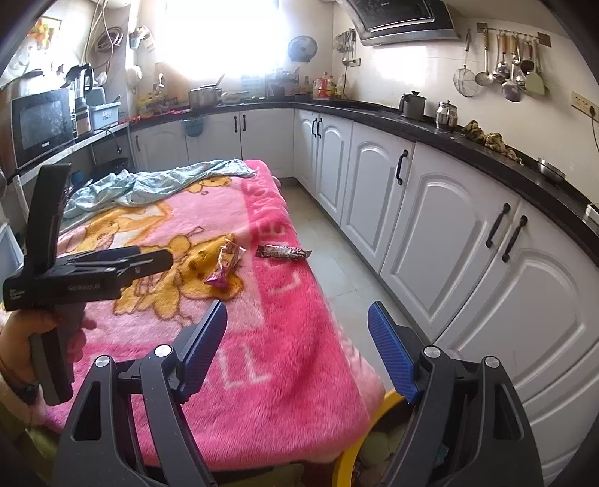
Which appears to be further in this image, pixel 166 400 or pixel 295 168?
pixel 295 168

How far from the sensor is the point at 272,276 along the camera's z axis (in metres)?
0.32

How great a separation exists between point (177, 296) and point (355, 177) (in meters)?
0.95

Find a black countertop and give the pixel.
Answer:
(498, 165)

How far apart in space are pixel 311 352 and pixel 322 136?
50.27 inches

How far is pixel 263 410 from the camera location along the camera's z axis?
6.83 inches

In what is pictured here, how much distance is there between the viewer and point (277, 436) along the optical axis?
0.15 metres

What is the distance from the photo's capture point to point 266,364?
216 millimetres

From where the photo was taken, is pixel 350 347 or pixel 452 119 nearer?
pixel 350 347

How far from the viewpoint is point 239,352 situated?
226 millimetres

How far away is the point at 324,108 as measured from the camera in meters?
1.10

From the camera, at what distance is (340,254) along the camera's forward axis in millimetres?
1239

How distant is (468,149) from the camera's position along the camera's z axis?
1.371ft

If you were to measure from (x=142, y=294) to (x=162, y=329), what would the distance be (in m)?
0.08

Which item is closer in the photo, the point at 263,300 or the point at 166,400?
the point at 166,400

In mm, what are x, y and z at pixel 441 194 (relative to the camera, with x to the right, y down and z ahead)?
(425, -154, 573)

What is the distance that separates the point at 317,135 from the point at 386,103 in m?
0.62

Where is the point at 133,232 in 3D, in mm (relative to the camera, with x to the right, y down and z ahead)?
(-350, -30, 399)
